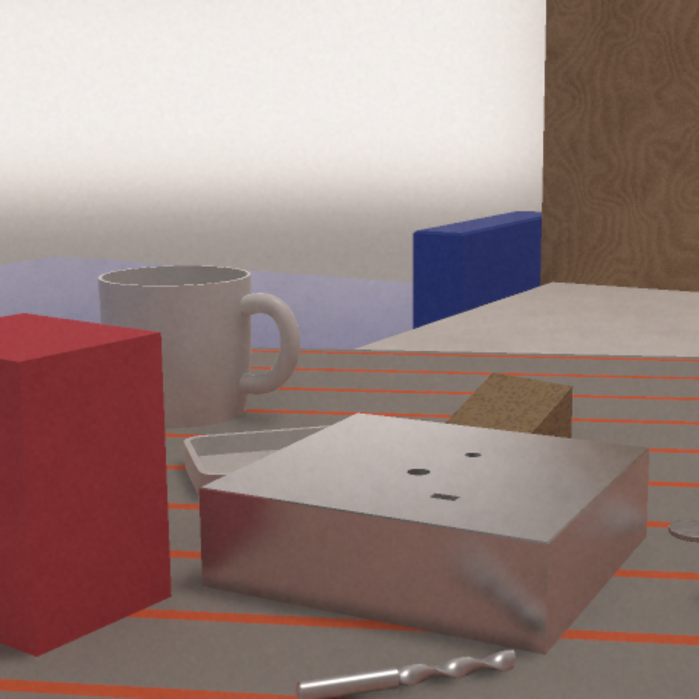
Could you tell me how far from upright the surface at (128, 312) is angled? Approximately 1°.
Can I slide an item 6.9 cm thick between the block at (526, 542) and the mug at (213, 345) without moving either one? Yes.
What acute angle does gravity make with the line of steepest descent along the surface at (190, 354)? Approximately 3°.
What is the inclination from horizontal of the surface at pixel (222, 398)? Approximately 83°.
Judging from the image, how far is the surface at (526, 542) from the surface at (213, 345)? Approximately 28.4 cm.
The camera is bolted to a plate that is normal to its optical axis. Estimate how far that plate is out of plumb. Approximately 11°.
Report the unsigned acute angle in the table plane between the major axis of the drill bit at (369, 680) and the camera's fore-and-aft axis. Approximately 73°.
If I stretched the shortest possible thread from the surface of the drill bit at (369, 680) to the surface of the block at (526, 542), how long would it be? Approximately 1.1 cm.
